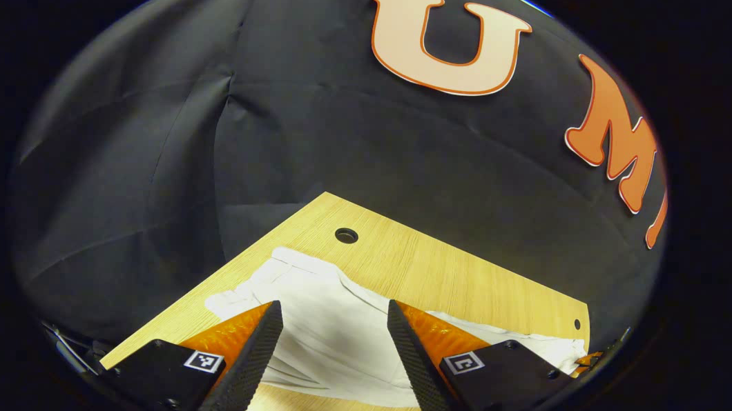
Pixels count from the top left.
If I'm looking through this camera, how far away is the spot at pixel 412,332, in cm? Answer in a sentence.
From the viewpoint of this photo, the spot at pixel 412,332 is 10.3 centimetres away.
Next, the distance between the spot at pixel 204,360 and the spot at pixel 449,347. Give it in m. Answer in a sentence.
The direct distance between the spot at pixel 204,360 and the spot at pixel 449,347 works out to 0.114 metres.
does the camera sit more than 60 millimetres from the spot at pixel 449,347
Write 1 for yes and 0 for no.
1
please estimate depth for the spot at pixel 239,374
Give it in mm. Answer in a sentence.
The camera is separated from the spot at pixel 239,374 by 52 millimetres.
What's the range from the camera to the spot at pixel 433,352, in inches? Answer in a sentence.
The distance between the lens and the spot at pixel 433,352 is 3.2 inches.
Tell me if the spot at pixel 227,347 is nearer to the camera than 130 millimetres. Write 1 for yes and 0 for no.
1
